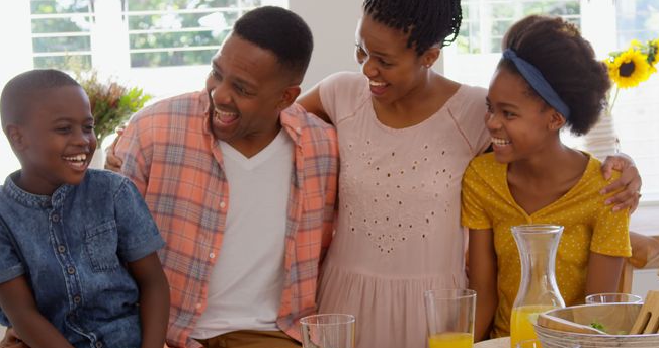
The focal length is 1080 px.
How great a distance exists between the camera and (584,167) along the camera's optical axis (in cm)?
214

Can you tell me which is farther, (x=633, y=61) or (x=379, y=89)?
(x=633, y=61)

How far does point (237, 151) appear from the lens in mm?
2262

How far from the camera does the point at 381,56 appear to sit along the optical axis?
216 centimetres

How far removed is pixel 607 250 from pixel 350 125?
62 cm

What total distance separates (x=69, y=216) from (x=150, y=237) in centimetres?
15

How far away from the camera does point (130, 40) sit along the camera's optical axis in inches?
142

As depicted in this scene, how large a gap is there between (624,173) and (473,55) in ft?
5.35

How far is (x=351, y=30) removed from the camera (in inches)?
135

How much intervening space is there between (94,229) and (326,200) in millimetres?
532

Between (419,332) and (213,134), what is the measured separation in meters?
0.60

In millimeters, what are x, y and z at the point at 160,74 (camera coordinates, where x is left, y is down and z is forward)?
(563, -333, 3608)

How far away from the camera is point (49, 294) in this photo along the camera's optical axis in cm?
196

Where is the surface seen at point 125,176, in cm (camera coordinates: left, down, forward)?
(40, 0, 212)

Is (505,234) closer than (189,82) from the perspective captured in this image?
Yes

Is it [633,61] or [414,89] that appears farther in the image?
[633,61]

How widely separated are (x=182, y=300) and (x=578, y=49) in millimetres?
938

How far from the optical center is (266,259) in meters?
2.26

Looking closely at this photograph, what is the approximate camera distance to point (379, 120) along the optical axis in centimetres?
231

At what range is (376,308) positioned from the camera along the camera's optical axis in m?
2.25

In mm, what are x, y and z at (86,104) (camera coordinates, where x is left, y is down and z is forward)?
(443, -127, 1980)
